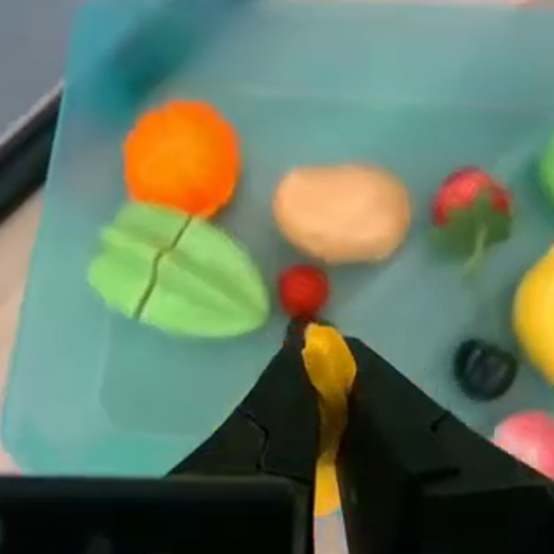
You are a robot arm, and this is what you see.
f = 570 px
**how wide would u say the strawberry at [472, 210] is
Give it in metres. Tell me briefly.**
The strawberry at [472, 210] has a width of 0.036 metres.

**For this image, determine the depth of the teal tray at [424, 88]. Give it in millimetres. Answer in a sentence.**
Measured from the camera, the teal tray at [424, 88] is 268 millimetres away.

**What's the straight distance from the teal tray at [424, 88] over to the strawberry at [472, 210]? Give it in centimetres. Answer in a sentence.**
The vector from the teal tray at [424, 88] to the strawberry at [472, 210] has a length of 7.0 centimetres.

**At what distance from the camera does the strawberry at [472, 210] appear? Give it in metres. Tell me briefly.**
The strawberry at [472, 210] is at a depth of 0.236 metres.

